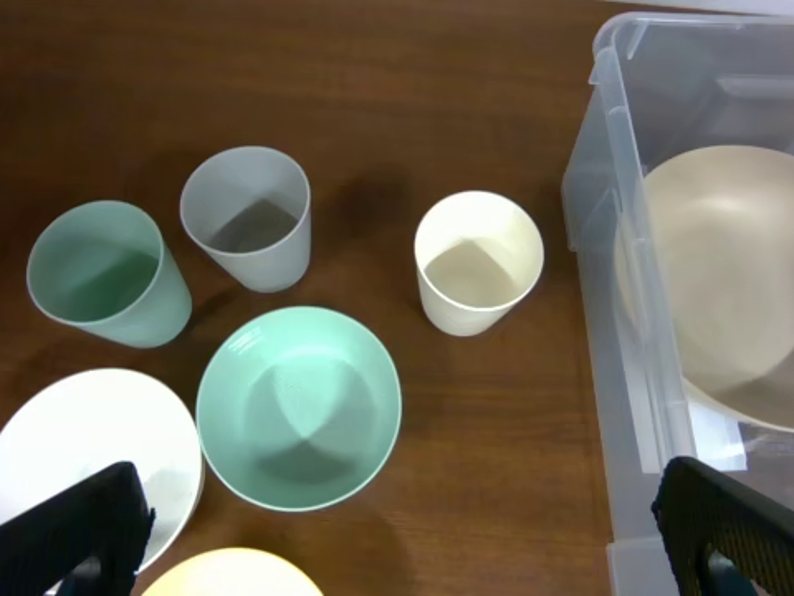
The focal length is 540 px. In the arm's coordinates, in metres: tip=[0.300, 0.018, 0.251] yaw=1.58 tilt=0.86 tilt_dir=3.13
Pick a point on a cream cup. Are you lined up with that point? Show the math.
Cream cup: at (477, 260)
Going straight down, the gripper lands at: (393, 520)
Offset right in the picture ≈ 0.057 m
Offset up in the picture ≈ 0.172 m
Picture right, in the arm's axes = (cos(yaw), sin(yaw)) = (cos(1.58), sin(1.58)) = (-0.009, 1.000)
Picture up, in the arm's axes = (-sin(yaw), cos(yaw)) = (-1.000, -0.009)
Move = offset right × picture right + offset up × picture up = 0.057 × (-0.009, 1.000) + 0.172 × (-1.000, -0.009) = (-0.173, 0.055) m
New position = tip + move = (0.300, 0.018) + (-0.173, 0.055) = (0.127, 0.073) m
Length of the move = √((-0.173)² + 0.055²) = 0.182 m
Lined up (within 0.02 m)? 0.182 ≥ 0.02, so no
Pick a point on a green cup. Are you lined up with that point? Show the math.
Green cup: at (106, 273)
Going straight down, the gripper lands at: (393, 520)
Offset right in the picture ≈ -0.198 m
Offset up in the picture ≈ 0.152 m
Picture right, in the arm's axes = (cos(yaw), sin(yaw)) = (cos(1.58), sin(1.58)) = (-0.009, 1.000)
Picture up, in the arm's axes = (-sin(yaw), cos(yaw)) = (-1.000, -0.009)
Move = offset right × picture right + offset up × picture up = -0.198 × (-0.009, 1.000) + 0.152 × (-1.000, -0.009) = (-0.150, -0.199) m
New position = tip + move = (0.300, 0.018) + (-0.150, -0.199) = (0.150, -0.181) m
Length of the move = √((-0.150)² + (-0.199)²) = 0.249 m
Lined up (within 0.02 m)? 0.249 ≥ 0.02, so no
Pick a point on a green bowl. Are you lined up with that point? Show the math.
Green bowl: at (300, 406)
Going straight down, the gripper lands at: (393, 520)
Offset right in the picture ≈ -0.064 m
Offset up in the picture ≈ 0.071 m
Picture right, in the arm's axes = (cos(yaw), sin(yaw)) = (cos(1.58), sin(1.58)) = (-0.009, 1.000)
Picture up, in the arm's axes = (-sin(yaw), cos(yaw)) = (-1.000, -0.009)
Move = offset right × picture right + offset up × picture up = -0.064 × (-0.009, 1.000) + 0.071 × (-1.000, -0.009) = (-0.070, -0.065) m
New position = tip + move = (0.300, 0.018) + (-0.070, -0.065) = (0.230, -0.047) m
Length of the move = √((-0.070)² + (-0.065)²) = 0.096 m
Lined up (within 0.02 m)? 0.096 ≥ 0.02, so no
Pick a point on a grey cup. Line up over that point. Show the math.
Grey cup: at (245, 217)
Going straight down, the gripper lands at: (393, 520)
Offset right in the picture ≈ -0.110 m
Offset up in the picture ≈ 0.200 m
Picture right, in the arm's axes = (cos(yaw), sin(yaw)) = (cos(1.58), sin(1.58)) = (-0.009, 1.000)
Picture up, in the arm's axes = (-sin(yaw), cos(yaw)) = (-1.000, -0.009)
Move = offset right × picture right + offset up × picture up = -0.110 × (-0.009, 1.000) + 0.200 × (-1.000, -0.009) = (-0.199, -0.112) m
New position = tip + move = (0.300, 0.018) + (-0.199, -0.112) = (0.101, -0.094) m
Length of the move = √((-0.199)² + (-0.112)²) = 0.228 m
Lined up before moving (within 0.02 m)? 0.228 ≥ 0.02, so no
